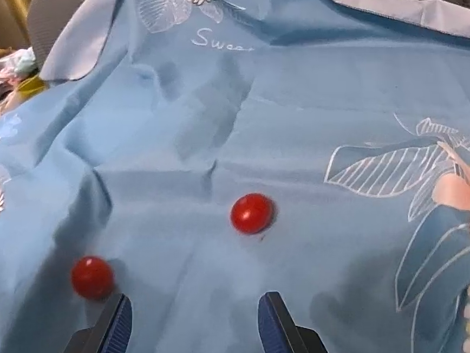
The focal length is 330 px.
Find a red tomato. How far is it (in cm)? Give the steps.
Location: (252, 212)
Edge pixels: (230, 213), (273, 213)
Size in the image = 273 - 230 = 43 px
Physical size ~ 2.9 cm
Distance = focal length * physical size / size in the image = 330 * 2.9 / 43 = 22.3 cm
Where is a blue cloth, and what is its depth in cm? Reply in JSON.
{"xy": [375, 129], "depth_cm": 25.4}
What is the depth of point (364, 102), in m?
0.28
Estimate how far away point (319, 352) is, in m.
0.08
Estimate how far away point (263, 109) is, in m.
0.30
